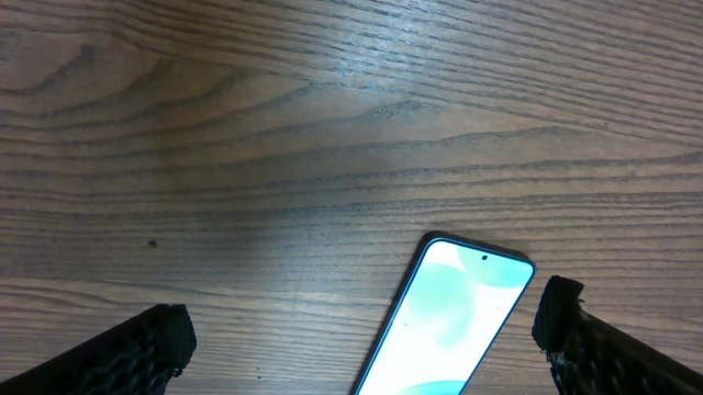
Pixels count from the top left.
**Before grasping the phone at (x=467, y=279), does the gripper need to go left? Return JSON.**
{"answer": false}

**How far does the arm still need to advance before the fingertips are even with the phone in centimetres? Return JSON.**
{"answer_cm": 9.9}

